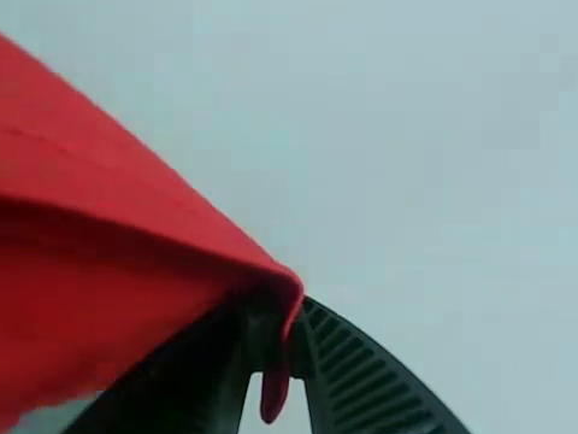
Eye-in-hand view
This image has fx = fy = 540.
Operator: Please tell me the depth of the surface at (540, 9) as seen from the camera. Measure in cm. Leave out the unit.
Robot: 41.1
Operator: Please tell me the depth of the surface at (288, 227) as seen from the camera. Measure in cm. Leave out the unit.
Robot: 45.0
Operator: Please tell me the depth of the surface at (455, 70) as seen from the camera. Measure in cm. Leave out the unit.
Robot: 42.6
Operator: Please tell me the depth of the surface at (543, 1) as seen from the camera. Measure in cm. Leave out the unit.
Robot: 41.0
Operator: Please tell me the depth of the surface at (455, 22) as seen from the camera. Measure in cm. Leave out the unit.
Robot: 42.3
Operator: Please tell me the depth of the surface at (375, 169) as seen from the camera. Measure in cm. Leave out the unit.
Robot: 44.0
